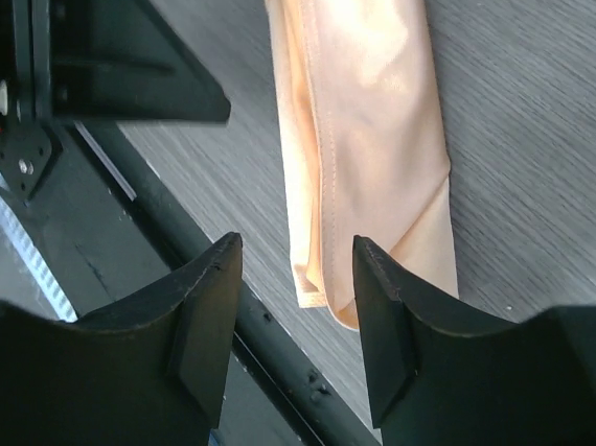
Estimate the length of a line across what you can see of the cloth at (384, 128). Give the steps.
Real size ≈ 8.1 cm
Edges: (282, 139), (442, 123)
Apparent size = √((442 − 282)² + (139 − 123)²) = 161 px
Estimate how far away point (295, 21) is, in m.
0.203
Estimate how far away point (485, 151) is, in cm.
19.6
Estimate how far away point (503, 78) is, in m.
0.191
